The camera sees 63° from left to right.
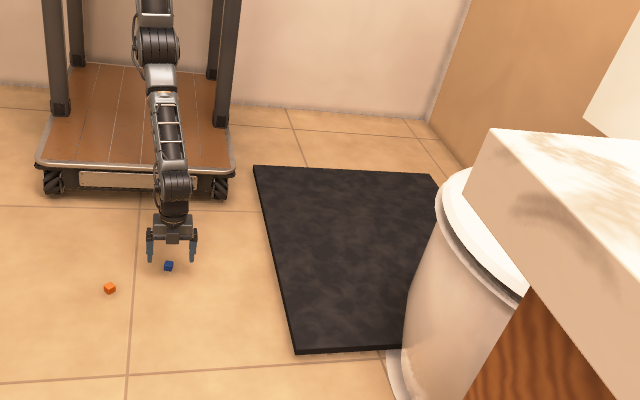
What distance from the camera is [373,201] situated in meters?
1.847

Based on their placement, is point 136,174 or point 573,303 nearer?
point 573,303

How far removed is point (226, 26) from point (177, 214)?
684 mm

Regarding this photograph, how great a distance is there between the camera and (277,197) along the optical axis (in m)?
1.747

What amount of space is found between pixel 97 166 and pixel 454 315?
1.080 meters

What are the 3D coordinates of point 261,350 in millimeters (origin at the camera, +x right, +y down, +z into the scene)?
(-141, 364, 1255)

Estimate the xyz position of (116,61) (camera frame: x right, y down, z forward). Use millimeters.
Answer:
(-824, -561, 2101)

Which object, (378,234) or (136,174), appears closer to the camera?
(136,174)

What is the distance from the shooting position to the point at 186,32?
209.6 cm

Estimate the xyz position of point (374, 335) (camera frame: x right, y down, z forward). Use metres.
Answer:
(0.140, 0.347, 1.330)

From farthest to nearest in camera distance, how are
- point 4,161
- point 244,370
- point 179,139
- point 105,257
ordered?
point 4,161 → point 105,257 → point 179,139 → point 244,370

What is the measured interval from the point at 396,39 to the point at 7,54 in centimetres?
158.4

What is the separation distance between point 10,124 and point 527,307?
6.437 feet

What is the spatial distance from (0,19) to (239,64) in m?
0.894

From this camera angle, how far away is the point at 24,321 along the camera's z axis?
3.895 feet

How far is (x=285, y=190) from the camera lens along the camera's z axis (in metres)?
1.791

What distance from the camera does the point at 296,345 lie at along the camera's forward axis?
1.253 meters

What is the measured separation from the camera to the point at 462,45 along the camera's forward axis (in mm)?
2296

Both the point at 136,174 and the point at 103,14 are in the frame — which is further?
the point at 103,14

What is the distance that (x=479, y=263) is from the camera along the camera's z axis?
96.0cm

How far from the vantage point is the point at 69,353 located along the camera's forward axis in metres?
1.144

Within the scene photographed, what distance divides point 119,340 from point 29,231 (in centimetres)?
46.8

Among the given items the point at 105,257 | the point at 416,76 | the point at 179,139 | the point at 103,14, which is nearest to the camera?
the point at 179,139
